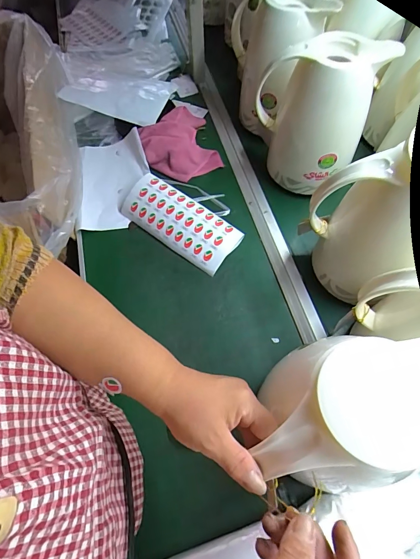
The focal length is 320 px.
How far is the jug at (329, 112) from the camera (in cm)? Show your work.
Opposite edges: (353, 32), (280, 186)
True size ~ 30.7 cm
Size in pixels = sqrt((353 - 280)**2 + (186 - 32)**2) = 170 px
Depth = focal length * true size / size in pixels = 320 * 30.7 / 170 = 57.8 cm
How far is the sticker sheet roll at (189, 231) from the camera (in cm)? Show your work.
Opposite edges: (130, 189), (228, 255)
True size ~ 22.1 cm
Size in pixels = sqrt((228 - 130)**2 + (255 - 189)**2) = 118 px
Depth = focal length * true size / size in pixels = 320 * 22.1 / 118 = 59.9 cm
